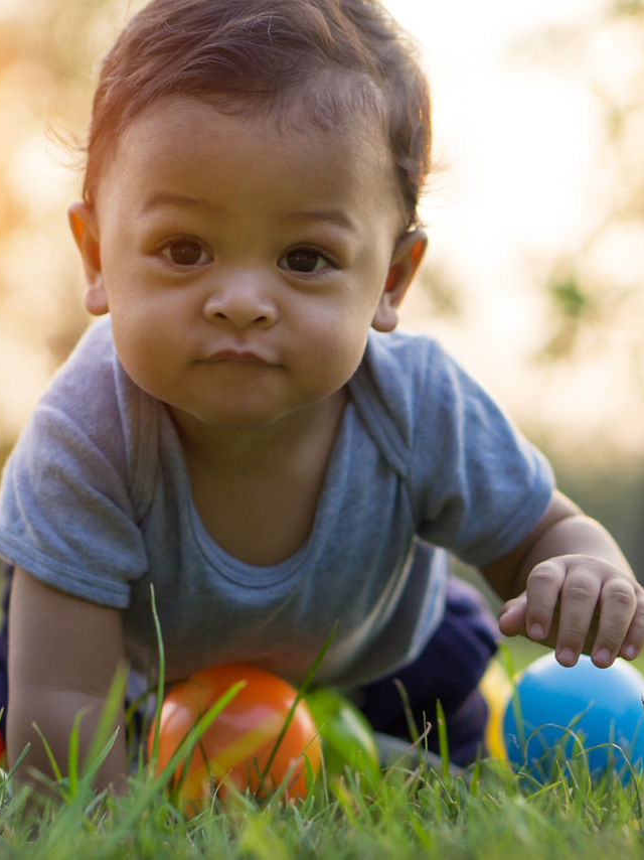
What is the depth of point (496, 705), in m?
2.613
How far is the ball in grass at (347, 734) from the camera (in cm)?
190.6
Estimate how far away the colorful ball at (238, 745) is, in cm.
174.6
